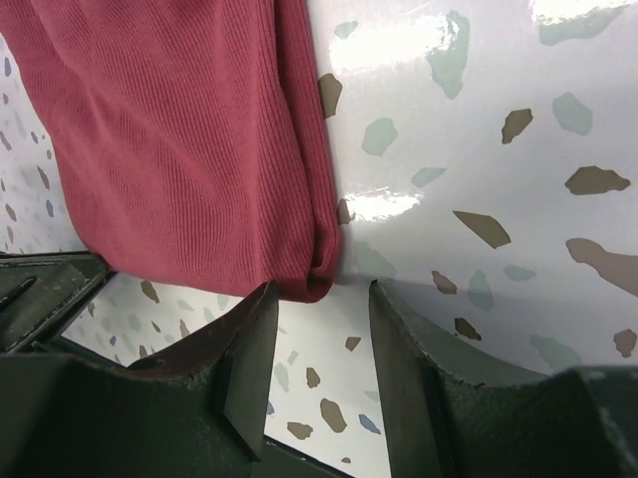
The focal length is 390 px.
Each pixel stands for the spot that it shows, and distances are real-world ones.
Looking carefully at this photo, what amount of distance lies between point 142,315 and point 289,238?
0.183m

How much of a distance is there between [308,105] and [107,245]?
0.492 feet

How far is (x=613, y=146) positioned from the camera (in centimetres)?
9.6

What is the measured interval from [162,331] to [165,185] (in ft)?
0.439

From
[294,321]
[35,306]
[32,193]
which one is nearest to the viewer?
[294,321]

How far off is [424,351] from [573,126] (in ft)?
0.227

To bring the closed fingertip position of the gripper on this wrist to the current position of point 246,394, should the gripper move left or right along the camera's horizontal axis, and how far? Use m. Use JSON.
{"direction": "left", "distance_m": 0.017}

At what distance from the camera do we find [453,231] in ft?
0.415

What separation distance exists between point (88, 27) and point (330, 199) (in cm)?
12.1

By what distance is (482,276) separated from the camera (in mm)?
125

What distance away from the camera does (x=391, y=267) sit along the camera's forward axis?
0.473ft

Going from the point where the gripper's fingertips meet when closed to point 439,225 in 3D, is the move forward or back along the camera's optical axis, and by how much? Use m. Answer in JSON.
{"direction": "back", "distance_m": 0.021}

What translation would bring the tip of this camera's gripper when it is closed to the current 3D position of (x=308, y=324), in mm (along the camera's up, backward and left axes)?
(-18, -30, 7)

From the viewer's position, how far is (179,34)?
14.4cm

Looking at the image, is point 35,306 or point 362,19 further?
point 35,306

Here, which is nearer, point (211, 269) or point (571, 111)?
point (571, 111)

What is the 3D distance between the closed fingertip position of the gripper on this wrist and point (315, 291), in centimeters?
0.7

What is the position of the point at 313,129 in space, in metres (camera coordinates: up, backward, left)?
(0.041, -0.138, 0.005)

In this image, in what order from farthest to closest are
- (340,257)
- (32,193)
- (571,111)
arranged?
(32,193) > (340,257) > (571,111)

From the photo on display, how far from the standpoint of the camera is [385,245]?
14.3 cm

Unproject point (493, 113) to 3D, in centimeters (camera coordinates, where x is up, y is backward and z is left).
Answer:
(3.7, -10.9, -4.7)

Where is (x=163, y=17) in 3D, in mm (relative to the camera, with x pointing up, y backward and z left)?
(83, -142, 60)

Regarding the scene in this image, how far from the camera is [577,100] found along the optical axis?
9.7 centimetres

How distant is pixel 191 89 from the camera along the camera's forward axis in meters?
0.153

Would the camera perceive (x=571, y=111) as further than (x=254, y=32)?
No

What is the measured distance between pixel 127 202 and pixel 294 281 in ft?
0.321

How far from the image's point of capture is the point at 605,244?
103 mm
